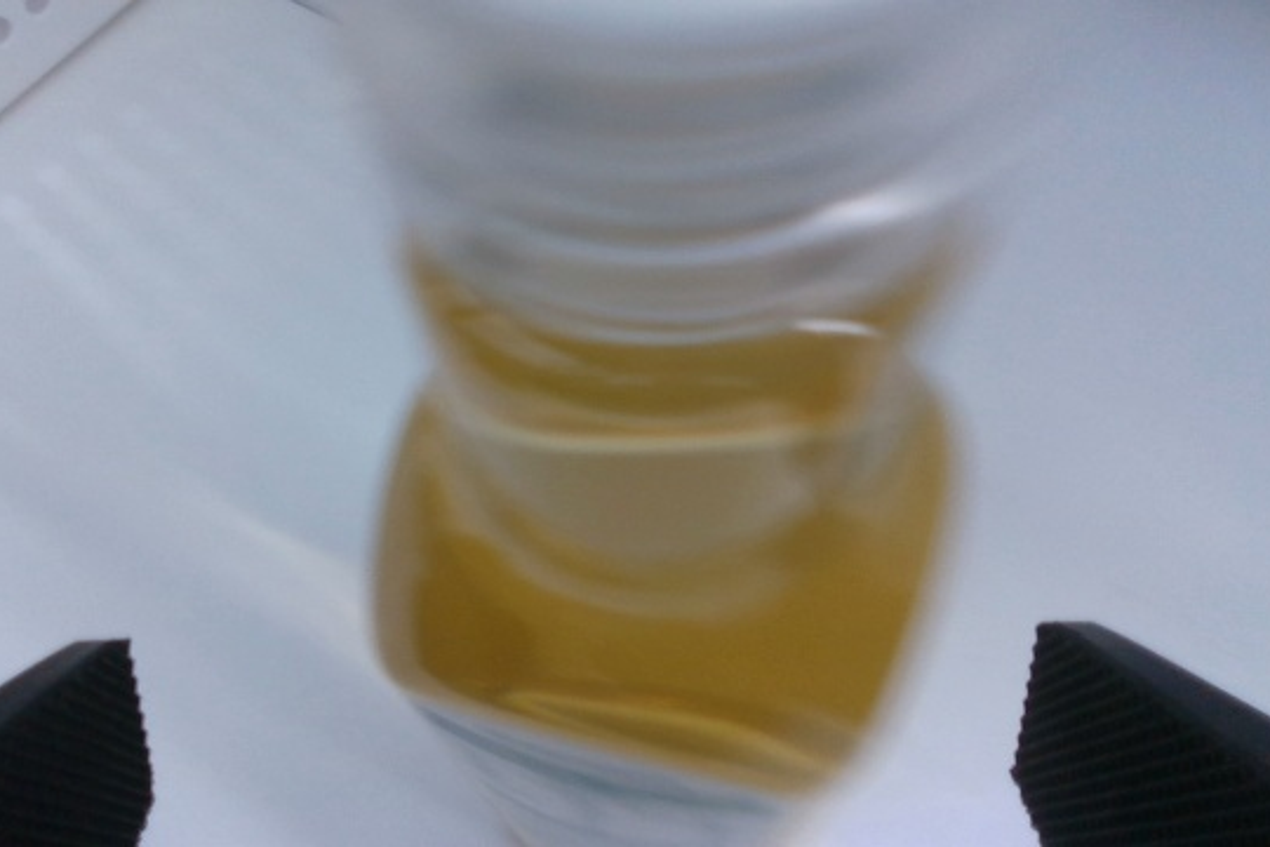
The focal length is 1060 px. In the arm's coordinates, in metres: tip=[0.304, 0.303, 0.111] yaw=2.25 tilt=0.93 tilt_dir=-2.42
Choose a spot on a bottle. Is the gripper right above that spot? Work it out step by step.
Bottle: pixel (687, 168)
Where the gripper would land: below the picture
Error right in the picture ≈ 0.027 m
Error up in the picture ≈ 0.190 m
Picture right, in the arm's axes = (cos(yaw), sin(yaw)) = (cos(2.25), sin(2.25)) = (-0.628, 0.778)
Picture up, in the arm's axes = (-sin(yaw), cos(yaw)) = (-0.778, -0.628)
Move = error right × picture right + error up × picture up = 0.027 × (-0.628, 0.778) + 0.190 × (-0.778, -0.628) = (-0.165, -0.098) m
Target = tip + move = (0.304, 0.303) + (-0.165, -0.098) = (0.139, 0.205) m
Distance to move = √((-0.165)² + (-0.098)²) = 0.192 m
Lined up (within 0.02 m)? 0.192 ≥ 0.02, so no
